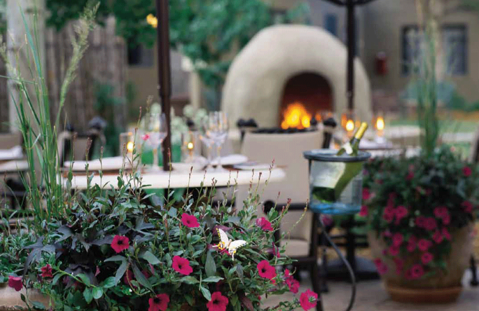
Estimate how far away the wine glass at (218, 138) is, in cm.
338.5
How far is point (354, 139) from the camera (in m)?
2.959
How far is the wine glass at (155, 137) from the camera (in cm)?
332.8
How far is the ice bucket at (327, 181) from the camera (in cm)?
286.3
